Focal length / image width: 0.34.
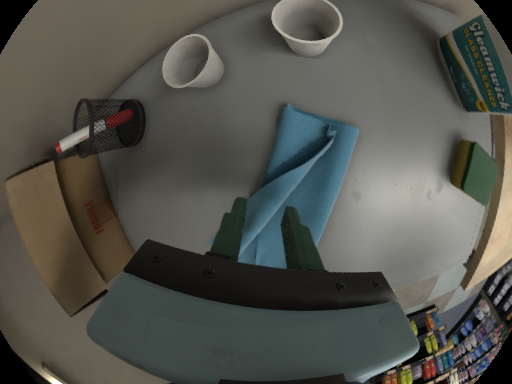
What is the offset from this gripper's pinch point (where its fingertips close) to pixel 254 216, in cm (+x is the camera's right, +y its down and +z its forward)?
(-0.9, 1.1, 4.8)

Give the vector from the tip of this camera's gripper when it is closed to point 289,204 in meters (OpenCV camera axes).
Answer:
(0.031, -0.003, 0.047)

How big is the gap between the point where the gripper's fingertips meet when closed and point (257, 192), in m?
0.046

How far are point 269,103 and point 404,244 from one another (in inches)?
10.04

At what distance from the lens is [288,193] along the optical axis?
18.0 centimetres

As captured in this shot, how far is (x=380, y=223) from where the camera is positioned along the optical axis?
0.177 m

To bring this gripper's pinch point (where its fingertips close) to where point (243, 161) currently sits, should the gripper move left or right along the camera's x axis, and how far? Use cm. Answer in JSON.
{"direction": "left", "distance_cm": 2.2}

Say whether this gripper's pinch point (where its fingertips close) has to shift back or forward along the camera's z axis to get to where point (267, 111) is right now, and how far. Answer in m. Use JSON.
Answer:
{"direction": "forward", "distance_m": 0.021}

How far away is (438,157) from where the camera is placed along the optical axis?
128mm

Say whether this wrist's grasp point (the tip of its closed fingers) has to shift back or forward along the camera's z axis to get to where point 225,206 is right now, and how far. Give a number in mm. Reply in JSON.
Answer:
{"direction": "forward", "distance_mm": 73}

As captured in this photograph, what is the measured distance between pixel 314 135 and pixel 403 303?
2254 millimetres

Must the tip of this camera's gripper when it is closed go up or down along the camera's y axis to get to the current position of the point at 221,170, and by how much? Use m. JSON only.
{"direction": "up", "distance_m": 0.043}

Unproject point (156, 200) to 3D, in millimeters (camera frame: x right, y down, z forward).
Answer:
(-165, 14, 259)

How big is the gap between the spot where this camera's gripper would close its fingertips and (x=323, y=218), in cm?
7.5

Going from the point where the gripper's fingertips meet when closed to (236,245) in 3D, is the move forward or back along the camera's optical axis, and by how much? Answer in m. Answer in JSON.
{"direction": "back", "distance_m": 0.061}

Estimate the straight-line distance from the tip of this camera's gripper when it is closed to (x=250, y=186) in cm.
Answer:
6.1

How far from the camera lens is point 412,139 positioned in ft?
0.445

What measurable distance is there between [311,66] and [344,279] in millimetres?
188

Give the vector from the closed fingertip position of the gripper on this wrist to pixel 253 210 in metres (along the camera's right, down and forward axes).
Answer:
(-0.010, 0.004, 0.050)

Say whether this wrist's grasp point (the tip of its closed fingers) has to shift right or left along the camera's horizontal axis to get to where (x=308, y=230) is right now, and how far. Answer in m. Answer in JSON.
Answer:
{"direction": "right", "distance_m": 0.029}
